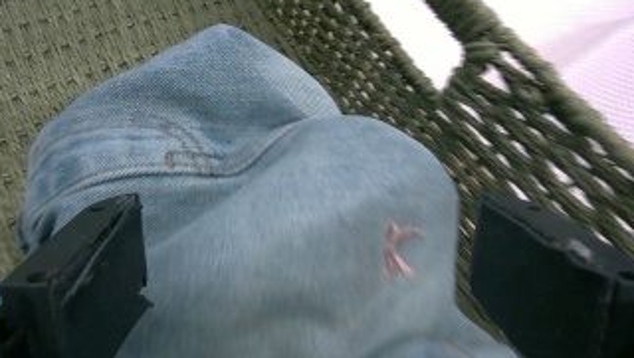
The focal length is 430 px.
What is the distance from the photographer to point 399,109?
0.24m

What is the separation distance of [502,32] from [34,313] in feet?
0.60

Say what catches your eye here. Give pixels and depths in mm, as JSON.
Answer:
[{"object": "bunched light-blue denim garment", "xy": [272, 246], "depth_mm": 118}]

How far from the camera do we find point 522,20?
1.169 ft

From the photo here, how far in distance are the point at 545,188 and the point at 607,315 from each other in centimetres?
14.0

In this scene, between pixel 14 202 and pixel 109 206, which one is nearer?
pixel 109 206

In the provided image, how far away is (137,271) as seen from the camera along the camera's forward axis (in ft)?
0.29

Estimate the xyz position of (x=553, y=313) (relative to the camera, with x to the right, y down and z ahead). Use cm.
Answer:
(4.0, 2.3, 7.6)

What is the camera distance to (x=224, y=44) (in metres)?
0.16

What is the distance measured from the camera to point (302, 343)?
99 millimetres

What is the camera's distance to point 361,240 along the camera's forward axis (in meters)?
0.12

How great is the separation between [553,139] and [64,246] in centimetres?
18.2

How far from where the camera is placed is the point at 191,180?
0.448 ft

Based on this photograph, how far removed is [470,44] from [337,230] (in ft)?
0.37

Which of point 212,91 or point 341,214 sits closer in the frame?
point 341,214

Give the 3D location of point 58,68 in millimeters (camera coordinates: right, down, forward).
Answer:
(-154, -66, 242)

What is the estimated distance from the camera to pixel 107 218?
0.08 m

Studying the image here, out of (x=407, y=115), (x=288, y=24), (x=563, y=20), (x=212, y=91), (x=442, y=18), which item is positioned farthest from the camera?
(x=563, y=20)
